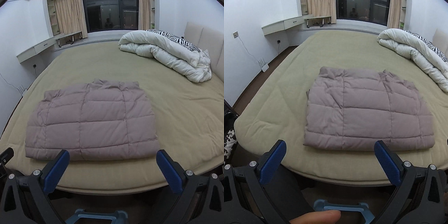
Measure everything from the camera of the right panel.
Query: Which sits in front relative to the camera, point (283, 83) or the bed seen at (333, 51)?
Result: point (283, 83)
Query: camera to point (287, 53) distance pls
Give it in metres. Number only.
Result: 2.018
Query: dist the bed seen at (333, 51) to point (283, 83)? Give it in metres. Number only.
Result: 0.486
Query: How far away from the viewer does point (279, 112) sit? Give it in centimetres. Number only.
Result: 34.8
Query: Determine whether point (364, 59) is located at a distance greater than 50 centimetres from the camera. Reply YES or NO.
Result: YES
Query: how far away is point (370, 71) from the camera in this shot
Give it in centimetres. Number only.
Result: 39.9
